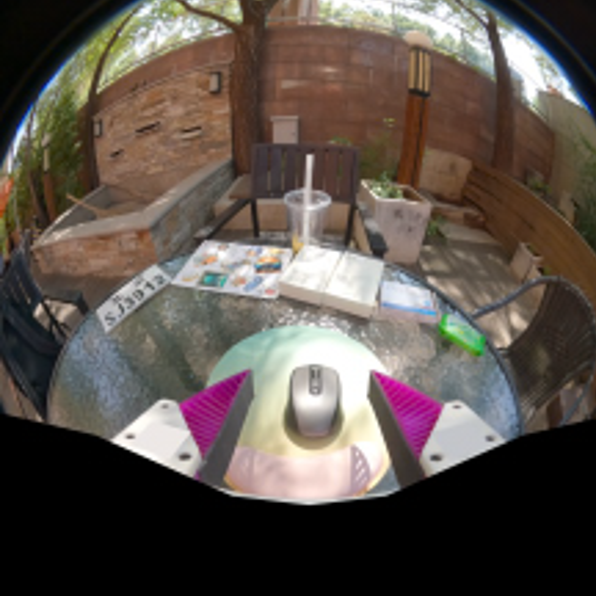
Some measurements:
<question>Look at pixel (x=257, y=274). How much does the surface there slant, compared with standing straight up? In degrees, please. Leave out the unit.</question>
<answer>89</answer>
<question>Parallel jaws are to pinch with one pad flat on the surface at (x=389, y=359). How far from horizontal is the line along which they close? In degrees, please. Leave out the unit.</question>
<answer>90</answer>
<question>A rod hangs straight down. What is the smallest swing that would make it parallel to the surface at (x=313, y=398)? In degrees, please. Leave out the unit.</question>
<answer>79</answer>
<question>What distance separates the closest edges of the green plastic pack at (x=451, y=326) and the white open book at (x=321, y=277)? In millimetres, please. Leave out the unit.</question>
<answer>110</answer>
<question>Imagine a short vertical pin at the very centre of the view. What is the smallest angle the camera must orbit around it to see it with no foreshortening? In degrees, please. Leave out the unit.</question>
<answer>45</answer>
